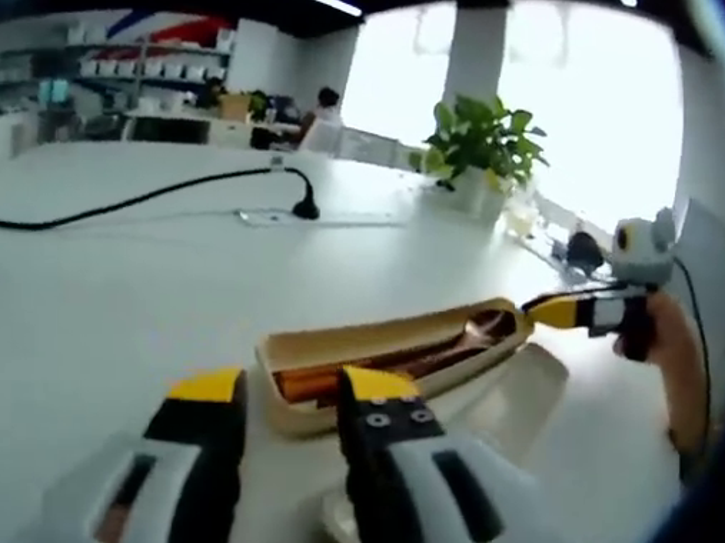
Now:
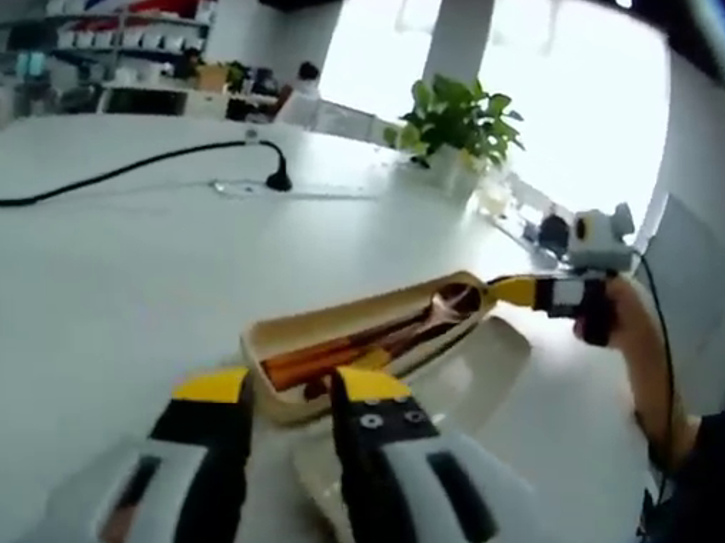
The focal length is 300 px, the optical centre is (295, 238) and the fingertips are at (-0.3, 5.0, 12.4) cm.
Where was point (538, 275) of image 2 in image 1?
[574, 293]
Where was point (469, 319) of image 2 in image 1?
[503, 343]
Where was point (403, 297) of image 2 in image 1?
[433, 323]
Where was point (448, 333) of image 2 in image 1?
[479, 356]
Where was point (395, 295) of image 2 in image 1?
[423, 319]
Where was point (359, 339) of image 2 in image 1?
[383, 361]
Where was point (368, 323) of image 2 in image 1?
[394, 346]
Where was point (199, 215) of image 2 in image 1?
[223, 243]
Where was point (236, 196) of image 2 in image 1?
[261, 225]
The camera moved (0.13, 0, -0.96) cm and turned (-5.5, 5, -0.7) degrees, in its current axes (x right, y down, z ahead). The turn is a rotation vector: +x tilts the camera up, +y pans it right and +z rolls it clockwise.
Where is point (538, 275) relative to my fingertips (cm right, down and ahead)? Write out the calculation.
Match in image 1: (574, 293)
Lens distortion: too large to triangulate
Depth by eye ≈ 20.3 cm
Right of the camera ≈ 22.0 cm
Down from the camera ≈ 3.3 cm
From the fingertips = (right, down, depth) - fingertips = (22.0, 3.3, 20.3) - (-0.3, 5.0, 12.4) = (22.3, -1.7, 7.9) cm
Between the fingers? no
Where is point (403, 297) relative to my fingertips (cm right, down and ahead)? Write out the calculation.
Match in image 1: (433, 323)
Lens distortion: too large to triangulate
Depth by eye ≈ 20.8 cm
Right of the camera ≈ 8.0 cm
Down from the camera ≈ 4.4 cm
From the fingertips = (right, down, depth) - fingertips = (8.0, 4.4, 20.8) - (-0.3, 5.0, 12.4) = (8.3, -0.6, 8.4) cm
Between the fingers? no
